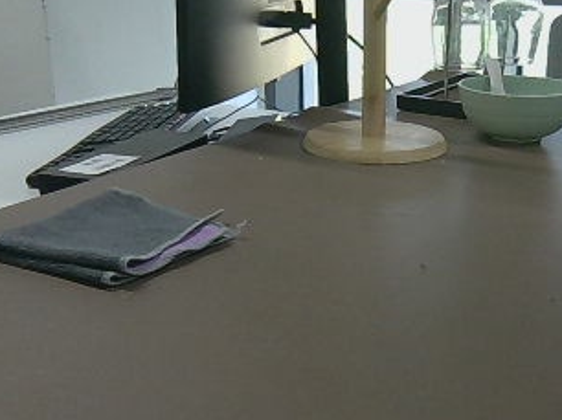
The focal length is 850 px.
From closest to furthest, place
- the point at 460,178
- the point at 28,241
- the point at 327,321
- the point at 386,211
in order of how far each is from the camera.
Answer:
the point at 327,321
the point at 28,241
the point at 386,211
the point at 460,178

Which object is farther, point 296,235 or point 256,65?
point 256,65

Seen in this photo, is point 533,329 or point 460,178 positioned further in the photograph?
point 460,178

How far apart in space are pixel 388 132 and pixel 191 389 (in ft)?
1.743

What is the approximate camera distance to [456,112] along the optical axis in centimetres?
102.8

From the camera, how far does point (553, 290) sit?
1.717 ft

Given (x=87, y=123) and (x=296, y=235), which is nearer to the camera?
(x=296, y=235)

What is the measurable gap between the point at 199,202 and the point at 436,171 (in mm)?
230

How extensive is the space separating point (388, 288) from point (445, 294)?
1.43 inches

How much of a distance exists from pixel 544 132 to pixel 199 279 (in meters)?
0.482

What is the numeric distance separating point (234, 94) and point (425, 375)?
25.53 inches

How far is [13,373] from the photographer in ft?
1.478

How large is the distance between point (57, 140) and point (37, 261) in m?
0.840

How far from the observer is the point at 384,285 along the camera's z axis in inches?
21.35

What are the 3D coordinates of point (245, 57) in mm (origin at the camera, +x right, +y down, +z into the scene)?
(-41, -181, 1046)

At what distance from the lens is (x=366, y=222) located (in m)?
0.663

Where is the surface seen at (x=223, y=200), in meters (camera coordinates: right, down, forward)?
(-0.047, -0.007, 0.723)

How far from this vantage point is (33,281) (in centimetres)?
56.8

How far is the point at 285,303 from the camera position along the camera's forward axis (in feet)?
1.706

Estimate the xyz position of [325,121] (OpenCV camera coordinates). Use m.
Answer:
(0.053, -0.103, 1.011)

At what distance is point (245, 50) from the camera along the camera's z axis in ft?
3.422

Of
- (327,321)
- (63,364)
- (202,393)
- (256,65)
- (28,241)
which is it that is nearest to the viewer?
(202,393)

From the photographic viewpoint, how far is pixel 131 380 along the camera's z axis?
43.9cm
